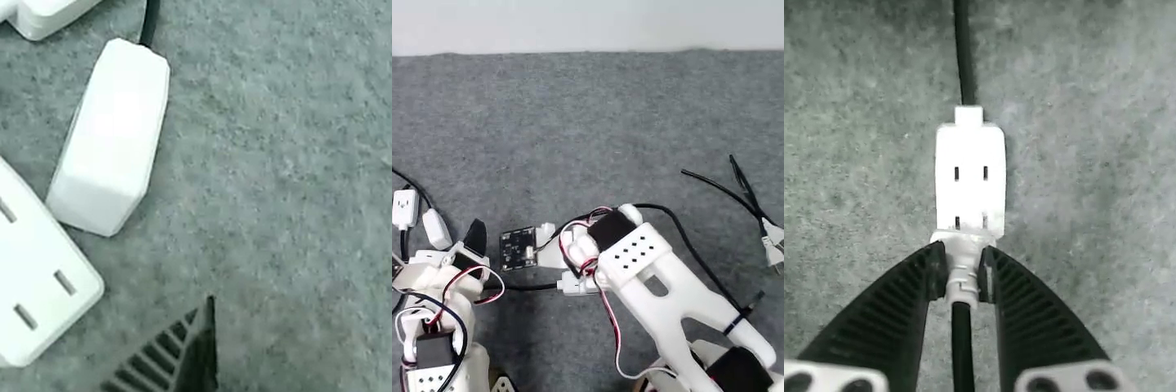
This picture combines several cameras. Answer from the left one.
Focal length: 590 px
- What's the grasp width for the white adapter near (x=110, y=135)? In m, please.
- 0.022 m
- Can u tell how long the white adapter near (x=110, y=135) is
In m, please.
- 0.055 m
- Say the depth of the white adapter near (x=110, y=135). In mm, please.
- 151 mm
